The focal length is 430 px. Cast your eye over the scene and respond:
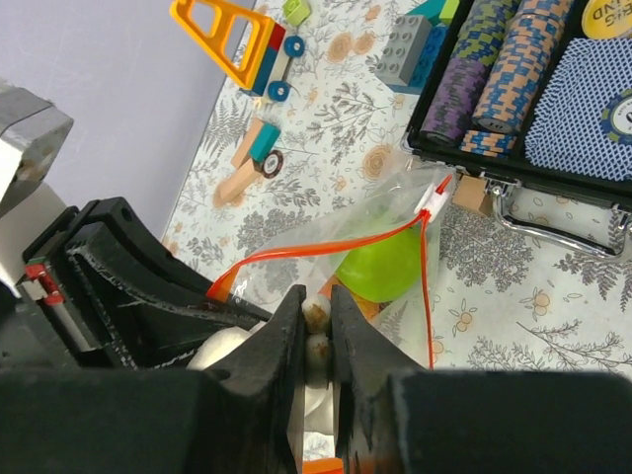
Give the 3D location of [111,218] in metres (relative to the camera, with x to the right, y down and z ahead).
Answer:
(-0.098, -0.009, 0.205)

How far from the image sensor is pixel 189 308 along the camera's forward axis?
209 mm

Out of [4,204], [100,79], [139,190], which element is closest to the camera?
[4,204]

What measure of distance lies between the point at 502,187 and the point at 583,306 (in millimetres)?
103

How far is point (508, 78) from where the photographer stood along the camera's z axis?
324mm

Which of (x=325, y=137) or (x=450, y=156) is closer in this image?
(x=450, y=156)

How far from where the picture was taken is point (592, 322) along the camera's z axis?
29.1 cm

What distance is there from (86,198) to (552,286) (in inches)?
27.49

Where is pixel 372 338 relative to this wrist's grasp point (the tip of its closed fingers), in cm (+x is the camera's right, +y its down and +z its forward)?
(1.1, 0.3, -5.4)

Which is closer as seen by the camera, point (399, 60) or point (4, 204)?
point (4, 204)

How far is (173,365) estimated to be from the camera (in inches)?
8.93

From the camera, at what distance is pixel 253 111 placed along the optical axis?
24.92 inches

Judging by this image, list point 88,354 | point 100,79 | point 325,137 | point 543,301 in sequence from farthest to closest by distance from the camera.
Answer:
point 100,79 → point 325,137 → point 543,301 → point 88,354

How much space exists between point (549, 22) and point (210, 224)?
1.592ft

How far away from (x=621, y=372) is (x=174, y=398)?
12.89 inches

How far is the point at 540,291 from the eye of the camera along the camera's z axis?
1.044 ft

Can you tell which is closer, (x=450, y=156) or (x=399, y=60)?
(x=450, y=156)

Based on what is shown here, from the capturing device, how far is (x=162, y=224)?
31.76 inches

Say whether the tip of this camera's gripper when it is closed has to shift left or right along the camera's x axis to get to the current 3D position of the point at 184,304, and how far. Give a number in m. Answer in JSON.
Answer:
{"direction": "left", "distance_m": 0.065}

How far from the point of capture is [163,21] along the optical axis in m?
0.701

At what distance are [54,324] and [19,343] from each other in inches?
1.14

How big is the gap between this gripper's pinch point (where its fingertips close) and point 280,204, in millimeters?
400

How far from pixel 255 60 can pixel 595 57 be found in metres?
0.388

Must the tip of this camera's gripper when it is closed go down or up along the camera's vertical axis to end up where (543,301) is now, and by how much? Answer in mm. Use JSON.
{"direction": "down", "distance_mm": 28}

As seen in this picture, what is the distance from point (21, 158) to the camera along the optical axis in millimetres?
161

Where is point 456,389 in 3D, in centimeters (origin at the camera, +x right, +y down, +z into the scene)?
(1.3, 1.4, 3.8)

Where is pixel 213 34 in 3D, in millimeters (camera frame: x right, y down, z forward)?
(-121, -240, 506)
